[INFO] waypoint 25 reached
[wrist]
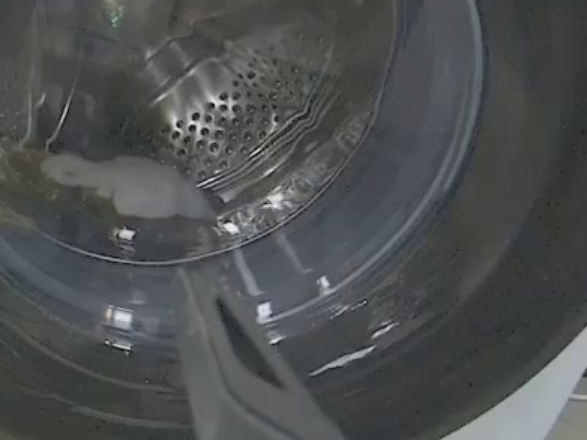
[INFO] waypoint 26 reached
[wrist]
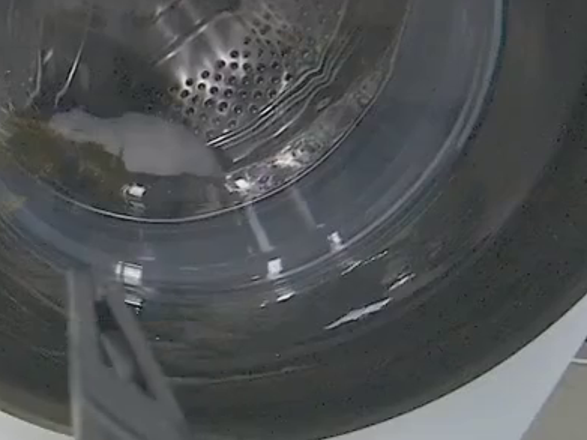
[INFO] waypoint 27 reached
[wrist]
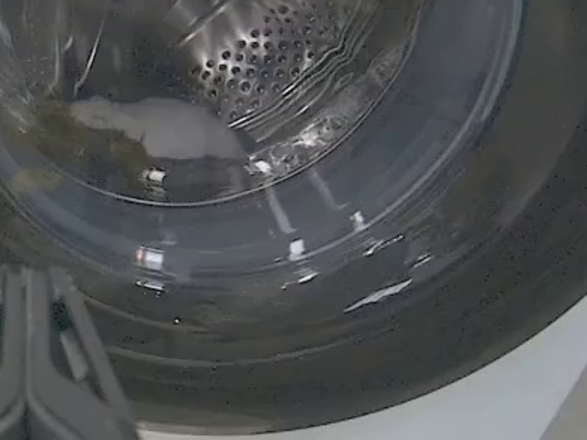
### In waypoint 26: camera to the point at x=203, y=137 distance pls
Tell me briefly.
47.8 centimeters, roughly.

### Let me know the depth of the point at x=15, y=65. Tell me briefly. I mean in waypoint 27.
Looks like 42.0 centimeters.

